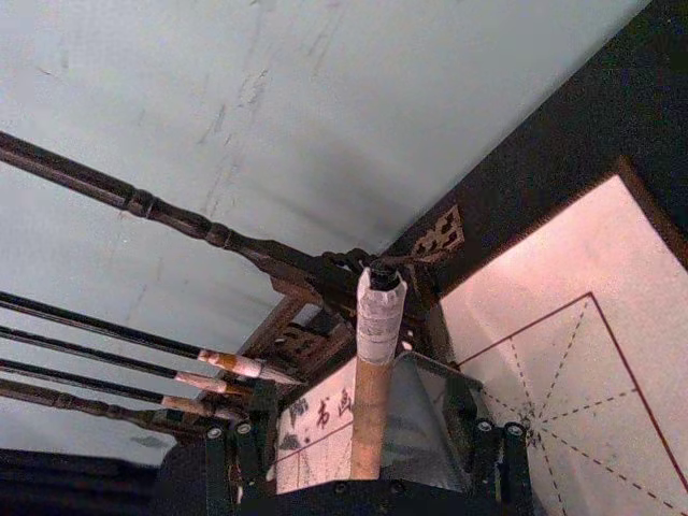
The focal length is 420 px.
i need the depth for the surface at <189, 320>
(a) 11.4 inches
(b) 19.7 inches
Answer: (b)
What's the camera's distance to the surface at <530, 440>?
(a) 8.1 inches
(b) 5.1 inches
(c) 2.0 inches
(d) 3.2 inches
Answer: (a)
What distance is the surface at <404, 319> from the camera at?
(a) 6.1 inches
(b) 10.7 inches
Answer: (b)
How far is the surface at <295, 364> from the surface at <530, 440>?
(a) 10.9 inches
(b) 6.8 inches
Answer: (b)
What's the camera's distance to the surface at <572, 140>?
(a) 6.5 inches
(b) 15.2 inches
(c) 23.3 inches
(d) 9.9 inches
Answer: (d)
Which one is less deep in the scene, the surface at <295, 364> or the surface at <382, 27>?
(a) the surface at <295, 364>
(b) the surface at <382, 27>
Answer: (b)
dist the surface at <404, 319> to the surface at <572, 140>?
(a) 2.7 inches
(b) 1.8 inches
(c) 5.9 inches
(d) 4.0 inches
Answer: (c)
